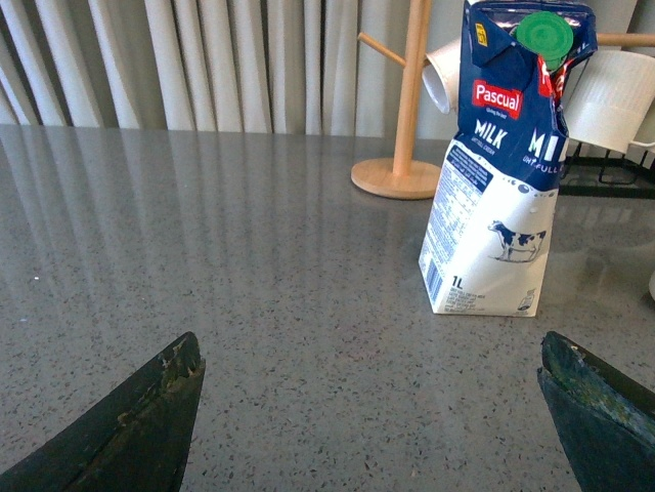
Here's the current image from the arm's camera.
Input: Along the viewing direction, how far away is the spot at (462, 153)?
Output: about 284mm
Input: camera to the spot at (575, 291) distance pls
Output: about 332mm
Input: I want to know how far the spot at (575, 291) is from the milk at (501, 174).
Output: about 158mm
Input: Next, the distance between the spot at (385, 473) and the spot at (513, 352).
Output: about 127mm
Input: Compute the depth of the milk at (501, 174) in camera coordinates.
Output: about 238mm
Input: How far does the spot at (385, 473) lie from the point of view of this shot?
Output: about 189mm
